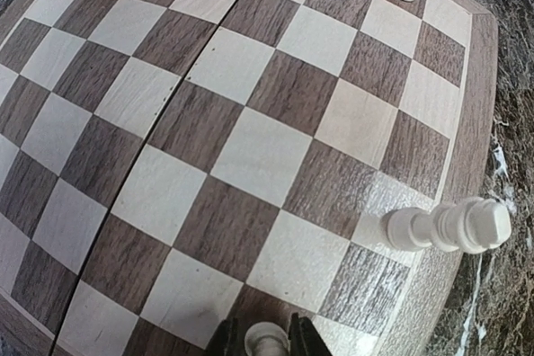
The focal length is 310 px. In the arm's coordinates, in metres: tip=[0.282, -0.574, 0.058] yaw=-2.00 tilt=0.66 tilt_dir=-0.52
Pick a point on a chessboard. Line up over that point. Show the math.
Chessboard: pixel (207, 121)
Where the gripper would land: (265, 331)
Offset right in the picture ≈ -0.020 m
Offset up in the picture ≈ 0.077 m
Picture right, in the arm's axes = (cos(yaw), sin(yaw)) = (cos(-2.00), sin(-2.00)) = (-0.416, -0.909)
Picture up, in the arm's axes = (-sin(yaw), cos(yaw)) = (0.909, -0.416)
Move = offset right × picture right + offset up × picture up = -0.020 × (-0.416, -0.909) + 0.077 × (0.909, -0.416) = (0.078, -0.014) m
Target = tip + move = (0.282, -0.574) + (0.078, -0.014) = (0.360, -0.588) m
Length of the move = √(0.078² + (-0.014)²) = 0.079 m
Lined up before the move (within 0.02 m)? 0.079 ≥ 0.02, so no
